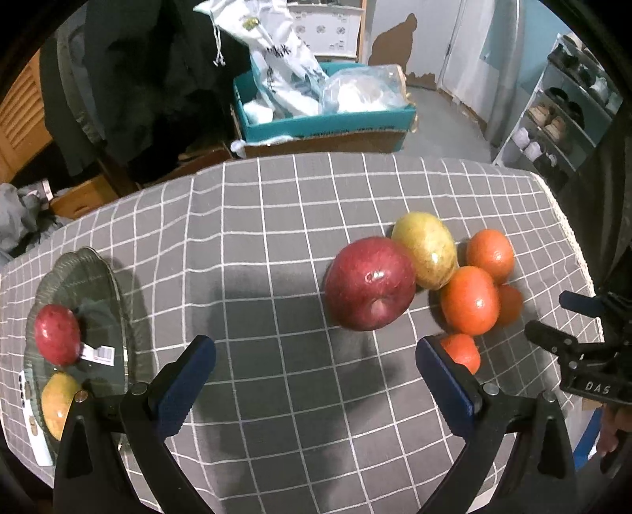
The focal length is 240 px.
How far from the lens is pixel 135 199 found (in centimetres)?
23.6

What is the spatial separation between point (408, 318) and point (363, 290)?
0.282 ft

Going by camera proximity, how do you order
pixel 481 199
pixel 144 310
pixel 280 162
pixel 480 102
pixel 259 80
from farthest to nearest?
pixel 480 102, pixel 259 80, pixel 481 199, pixel 280 162, pixel 144 310

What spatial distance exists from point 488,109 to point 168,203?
5.887ft

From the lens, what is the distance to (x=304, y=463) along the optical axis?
142 millimetres

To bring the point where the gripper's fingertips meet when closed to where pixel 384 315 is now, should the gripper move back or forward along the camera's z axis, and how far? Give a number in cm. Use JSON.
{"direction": "forward", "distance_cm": 4.1}

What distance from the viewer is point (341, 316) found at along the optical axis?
0.170m

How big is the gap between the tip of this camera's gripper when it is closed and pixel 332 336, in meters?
0.073

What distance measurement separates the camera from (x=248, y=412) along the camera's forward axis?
154mm

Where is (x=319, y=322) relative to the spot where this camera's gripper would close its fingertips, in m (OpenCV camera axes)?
(0.005, 0.012, 0.071)

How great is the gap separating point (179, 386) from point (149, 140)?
0.534 metres

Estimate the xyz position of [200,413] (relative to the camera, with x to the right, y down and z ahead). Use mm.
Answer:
(-86, 110, 143)

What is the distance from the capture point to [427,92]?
4.091 ft

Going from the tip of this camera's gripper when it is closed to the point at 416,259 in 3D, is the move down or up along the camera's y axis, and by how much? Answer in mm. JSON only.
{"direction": "up", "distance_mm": 41}

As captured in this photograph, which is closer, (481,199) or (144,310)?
(144,310)

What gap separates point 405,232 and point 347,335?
0.331ft

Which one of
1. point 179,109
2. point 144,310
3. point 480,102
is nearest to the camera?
point 144,310

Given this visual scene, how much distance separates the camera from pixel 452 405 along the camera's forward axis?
0.216 feet

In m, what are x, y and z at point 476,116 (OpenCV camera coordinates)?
(1.097, -1.020, 1.131)

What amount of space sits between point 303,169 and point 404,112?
31.4 cm

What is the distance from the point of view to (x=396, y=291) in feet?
0.532

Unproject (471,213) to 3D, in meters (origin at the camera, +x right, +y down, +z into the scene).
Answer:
(0.209, -0.071, 0.270)

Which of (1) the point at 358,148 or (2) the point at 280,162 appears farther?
(1) the point at 358,148

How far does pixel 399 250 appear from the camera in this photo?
0.167 metres

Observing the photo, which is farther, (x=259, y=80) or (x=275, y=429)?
(x=259, y=80)

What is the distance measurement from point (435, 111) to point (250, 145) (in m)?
1.333

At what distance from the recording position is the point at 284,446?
147 mm
